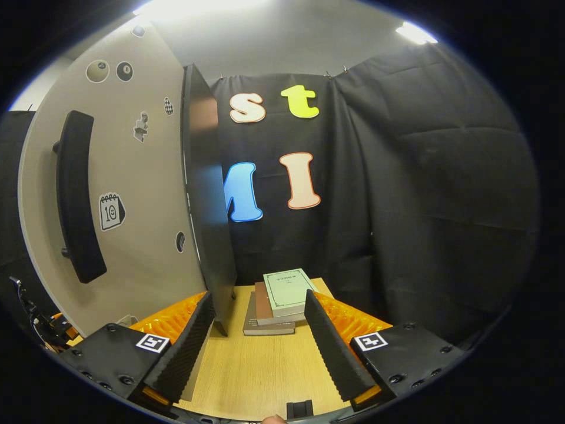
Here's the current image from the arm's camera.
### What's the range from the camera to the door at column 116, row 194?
That's 14.1cm.

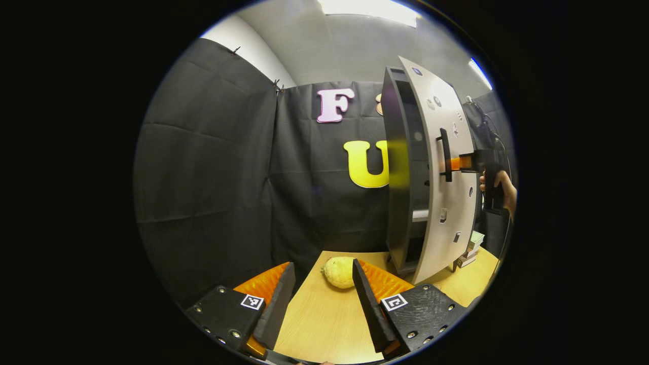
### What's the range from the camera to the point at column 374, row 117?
That's 94.3cm.

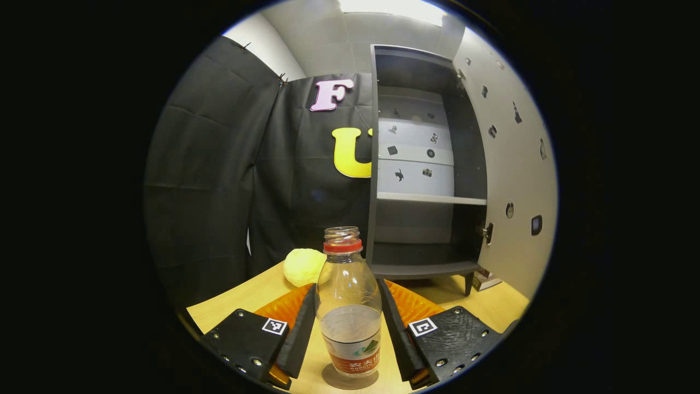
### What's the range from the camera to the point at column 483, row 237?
That's 37.4cm.

